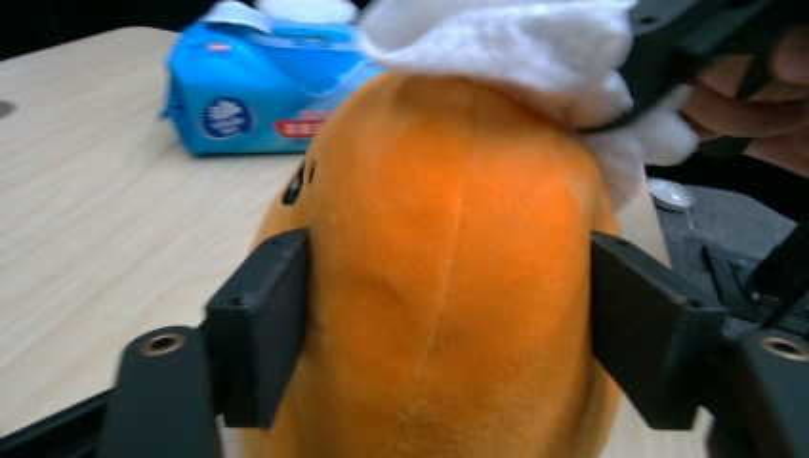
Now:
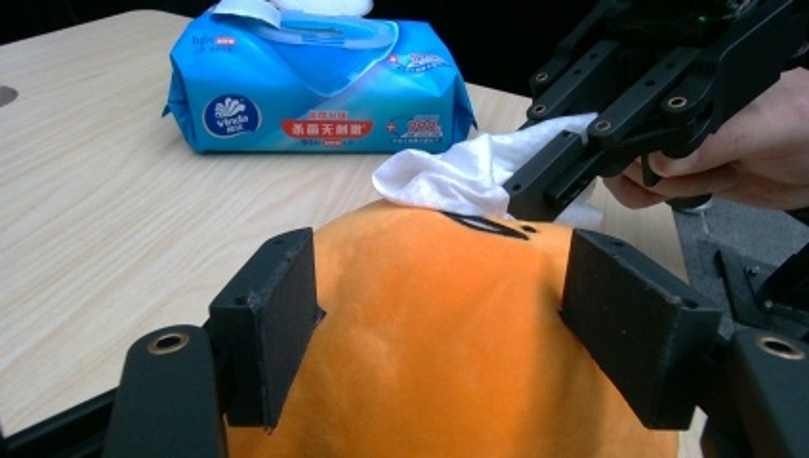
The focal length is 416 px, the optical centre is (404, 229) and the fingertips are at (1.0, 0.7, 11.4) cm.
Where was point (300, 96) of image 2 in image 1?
[292, 97]
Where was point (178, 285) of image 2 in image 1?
[180, 276]
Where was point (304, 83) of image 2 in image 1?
[295, 84]
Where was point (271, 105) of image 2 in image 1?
[265, 107]
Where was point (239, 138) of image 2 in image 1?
[234, 139]
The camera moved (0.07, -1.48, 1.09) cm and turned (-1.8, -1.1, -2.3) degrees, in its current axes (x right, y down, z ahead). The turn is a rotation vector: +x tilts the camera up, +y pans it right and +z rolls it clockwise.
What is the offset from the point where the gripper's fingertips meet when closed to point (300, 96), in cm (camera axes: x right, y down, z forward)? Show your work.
In image 1: (292, 97)
Lens distortion: small
With the camera's turn undone = (292, 97) rotated by (1.8, 1.1, 2.3) degrees = (305, 79)
Disparity in y = 79 - 96 = -17 px
Pixels from centre = 79 - 229 = -150 px
Depth = (focal length * move down - pixels from centre * move ahead) / disparity = (416 * (-1.48) - (-150) * 1.09) / (-17) = (-615.68 - (-163.5)) / (-17) = -452.18 / (-17) = 26.6 cm
Right of the camera = (x - centre x) * depth / focal length = (300 - 404) * 26.6 / 416 = -6.7 cm
Down from the camera = (y - centre y) * depth / focal length = (96 - 229) * 26.6 / 416 = -8.5 cm
Offset = (right, down, depth) - fingertips = (-6.7, -8.5, 26.6) - (1.0, 0.7, 11.4) = (-7.7, -9.2, 15.2) cm
Is that point where the fingertips would close? no
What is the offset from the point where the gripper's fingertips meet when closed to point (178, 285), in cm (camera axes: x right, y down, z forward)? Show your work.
In image 1: (180, 276)
Lens distortion: small
With the camera's turn undone = (180, 276) rotated by (1.8, 1.1, 2.3) degrees = (189, 254)
Disparity in y = 254 - 285 = -31 px
Pixels from centre = 254 - 229 = 25 px
Depth = (focal length * move down - pixels from centre * move ahead) / disparity = (416 * (-1.48) - 25 * 1.09) / (-31) = (-615.68 - 27.25) / (-31) = -642.93 / (-31) = 20.7 cm
Right of the camera ≈ -11.4 cm
Down from the camera ≈ 2.8 cm
Offset = (right, down, depth) - fingertips = (-11.4, 2.8, 20.7) - (1.0, 0.7, 11.4) = (-12.4, 2.1, 9.3) cm
Is that point where the fingertips would close? no
